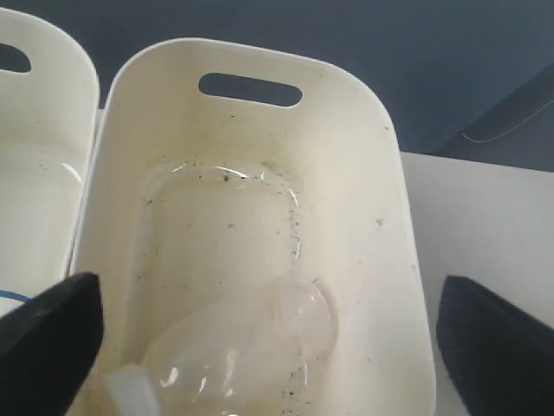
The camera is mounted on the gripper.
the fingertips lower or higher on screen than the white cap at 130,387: Higher.
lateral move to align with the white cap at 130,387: Left by 9.1 centimetres.
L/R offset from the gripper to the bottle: Left by 3.9 centimetres.
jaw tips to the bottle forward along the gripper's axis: 15.8 centimetres.
